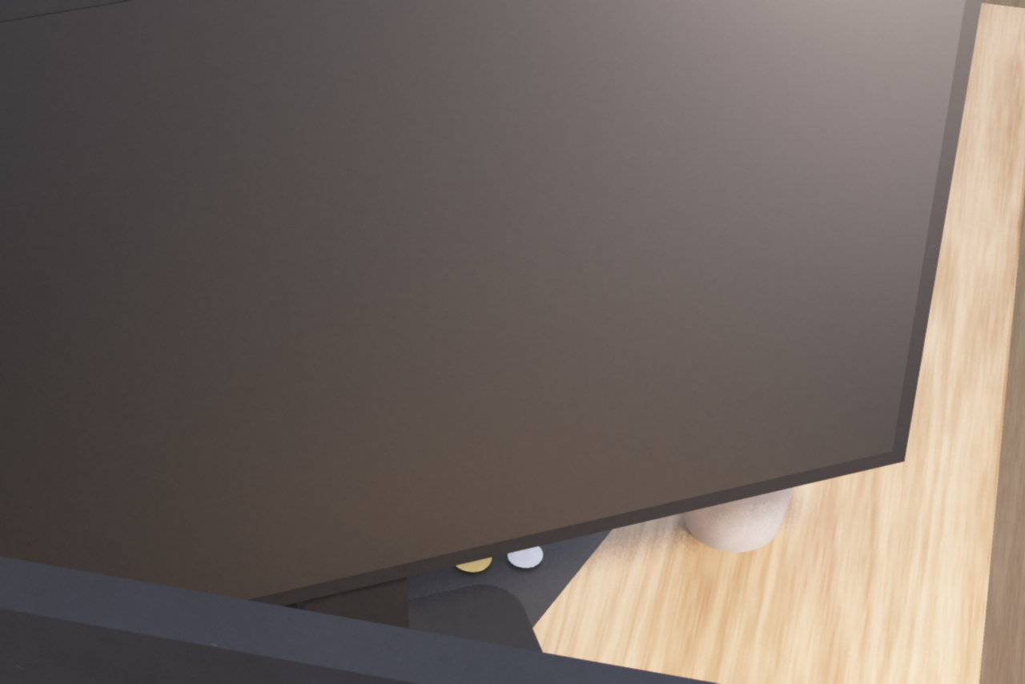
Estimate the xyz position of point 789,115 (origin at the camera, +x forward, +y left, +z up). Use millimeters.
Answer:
(1028, -128, 105)

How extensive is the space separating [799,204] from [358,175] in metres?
0.225

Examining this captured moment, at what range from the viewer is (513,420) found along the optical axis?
1102 millimetres

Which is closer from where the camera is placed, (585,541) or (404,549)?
(404,549)

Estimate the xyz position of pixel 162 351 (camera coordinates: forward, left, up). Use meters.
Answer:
(1.003, 0.158, -0.004)

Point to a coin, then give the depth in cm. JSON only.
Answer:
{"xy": [526, 558], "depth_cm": 133.3}

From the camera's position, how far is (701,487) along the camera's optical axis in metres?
1.178

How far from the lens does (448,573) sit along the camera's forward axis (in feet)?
4.353

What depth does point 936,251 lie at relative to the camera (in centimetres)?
111.7

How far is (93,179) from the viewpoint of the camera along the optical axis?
3.056 feet

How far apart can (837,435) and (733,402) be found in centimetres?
7.5

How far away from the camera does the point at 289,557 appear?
1115 millimetres

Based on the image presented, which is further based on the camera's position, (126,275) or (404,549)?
(404,549)

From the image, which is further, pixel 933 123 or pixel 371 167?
pixel 933 123

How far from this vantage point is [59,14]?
34.49 inches

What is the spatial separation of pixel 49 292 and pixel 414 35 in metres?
0.194

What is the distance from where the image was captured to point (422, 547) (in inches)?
44.91

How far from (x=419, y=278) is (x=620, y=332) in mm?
117
